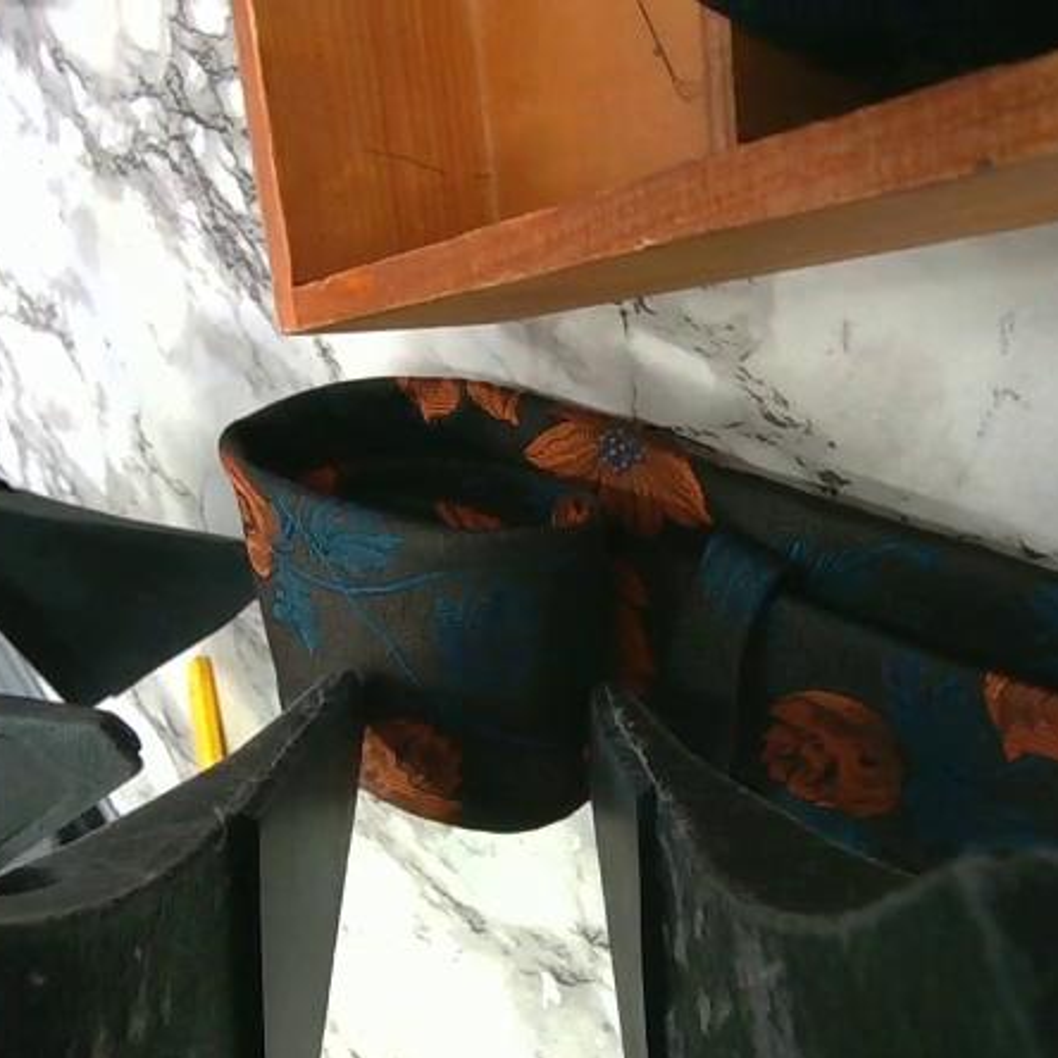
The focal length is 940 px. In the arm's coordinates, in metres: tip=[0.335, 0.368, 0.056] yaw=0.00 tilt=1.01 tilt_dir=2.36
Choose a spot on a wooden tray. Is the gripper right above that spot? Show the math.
Wooden tray: at (477, 160)
Going straight down, the gripper lands at: (471, 701)
Offset right in the picture ≈ -0.030 m
Offset up in the picture ≈ 0.089 m
Picture right, in the arm's axes = (cos(yaw), sin(yaw)) = (cos(0.00), sin(0.00)) = (1.000, 0.000)
Picture up, in the arm's axes = (-sin(yaw), cos(yaw)) = (0.000, 1.000)
Move = offset right × picture right + offset up × picture up = -0.030 × (1.000, 0.000) + 0.089 × (0.000, 1.000) = (-0.030, 0.089) m
Goal = tip + move = (0.335, 0.368) + (-0.030, 0.089) = (0.305, 0.457) m
Length of the move = √((-0.030)² + 0.089²) = 0.094 m
Lined up (within 0.02 m)? 0.094 ≥ 0.02, so no
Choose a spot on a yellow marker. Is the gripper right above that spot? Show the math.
Yellow marker: at (201, 673)
Going straight down, the gripper lands at: (471, 701)
Offset right in the picture ≈ -0.196 m
Offset up in the picture ≈ -0.051 m (as if seen from straight overhead; perspective puts the point's pixel above the landing spot)
Picture right, in the arm's axes = (cos(yaw), sin(yaw)) = (cos(0.00), sin(0.00)) = (1.000, 0.000)
Picture up, in the arm's axes = (-sin(yaw), cos(yaw)) = (0.000, 1.000)
Move = offset right × picture right + offset up × picture up = -0.196 × (1.000, 0.000) + (-0.051) × (0.000, 1.000) = (-0.196, -0.051) m
Goal = tip + move = (0.335, 0.368) + (-0.196, -0.051) = (0.139, 0.317) m
Length of the move = √((-0.196)² + (-0.051)²) = 0.203 m
Lined up (within 0.02 m)? 0.203 ≥ 0.02, so no
